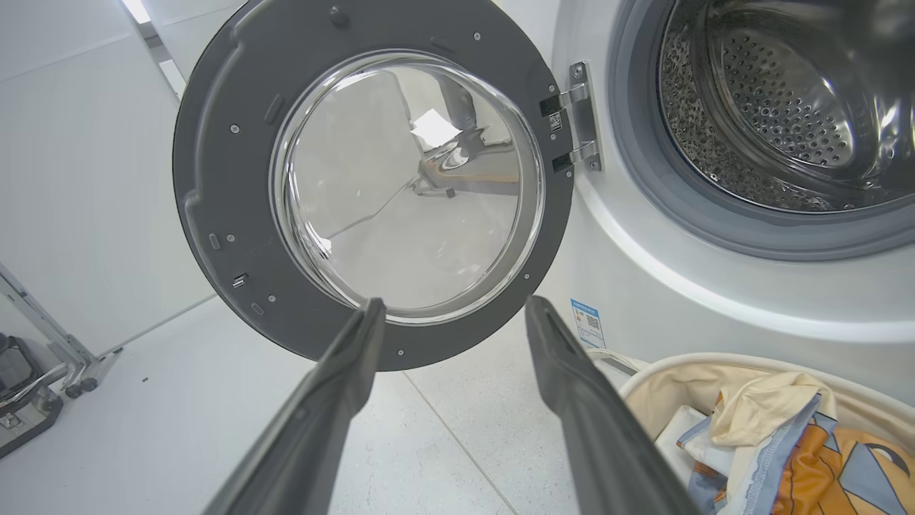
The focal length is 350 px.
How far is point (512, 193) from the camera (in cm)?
47.9
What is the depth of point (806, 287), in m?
0.372
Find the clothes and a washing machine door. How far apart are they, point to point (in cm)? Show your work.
Clothes: pixel (780, 444), depth: about 32.0 cm
Washing machine door: pixel (222, 192), depth: about 36.4 cm
Difference across the image: about 60.8 cm
Depth difference = 36.4 - 32.0 = 4.4 cm
Total distance = sqrt(difference across the image^2 + depth difference^2) = sqrt(60.8^2 + 4.4^2) = 61.0 cm
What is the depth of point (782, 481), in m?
0.304
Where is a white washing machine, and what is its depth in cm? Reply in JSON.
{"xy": [644, 272], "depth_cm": 53.3}
